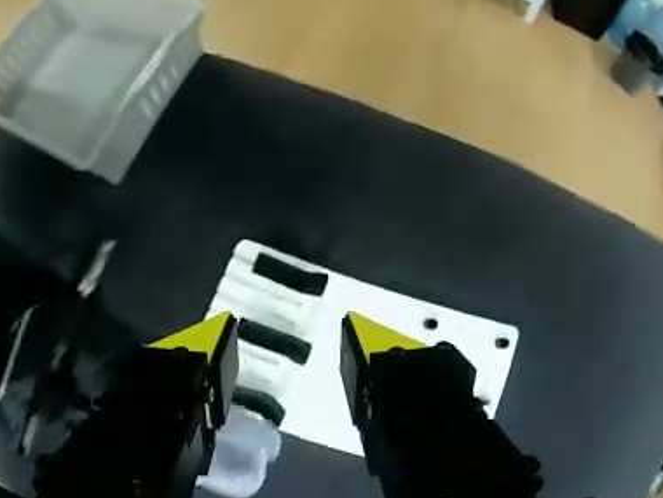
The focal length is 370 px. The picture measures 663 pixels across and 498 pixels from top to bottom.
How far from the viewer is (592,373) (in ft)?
1.089

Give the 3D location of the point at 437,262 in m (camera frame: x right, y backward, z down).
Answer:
(0.105, -0.360, 0.016)

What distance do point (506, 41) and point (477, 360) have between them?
5.320ft

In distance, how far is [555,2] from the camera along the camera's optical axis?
1385 millimetres

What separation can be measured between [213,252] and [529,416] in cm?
37.3

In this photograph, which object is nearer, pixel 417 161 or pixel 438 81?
pixel 417 161

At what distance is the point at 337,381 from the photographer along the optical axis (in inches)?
12.82

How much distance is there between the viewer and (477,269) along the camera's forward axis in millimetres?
359

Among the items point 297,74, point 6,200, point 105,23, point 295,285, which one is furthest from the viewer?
point 297,74

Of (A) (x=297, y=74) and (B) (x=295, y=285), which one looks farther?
(A) (x=297, y=74)

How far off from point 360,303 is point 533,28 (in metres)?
1.829

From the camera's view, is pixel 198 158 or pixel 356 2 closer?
pixel 198 158

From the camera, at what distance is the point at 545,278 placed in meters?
0.358

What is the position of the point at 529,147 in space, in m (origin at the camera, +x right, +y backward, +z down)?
(0.776, -1.248, -0.358)

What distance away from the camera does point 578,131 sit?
4.178 ft

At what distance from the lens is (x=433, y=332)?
1.108ft

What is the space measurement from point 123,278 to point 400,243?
11.37 inches

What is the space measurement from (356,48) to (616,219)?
1.271m

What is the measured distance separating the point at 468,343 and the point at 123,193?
39.9cm

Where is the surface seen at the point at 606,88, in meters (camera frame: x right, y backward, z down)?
(1.404, -1.338, -0.711)

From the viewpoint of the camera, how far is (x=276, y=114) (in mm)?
397

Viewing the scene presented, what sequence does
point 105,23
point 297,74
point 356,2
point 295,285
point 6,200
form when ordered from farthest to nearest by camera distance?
point 356,2 → point 297,74 → point 105,23 → point 6,200 → point 295,285

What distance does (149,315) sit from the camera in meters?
0.338
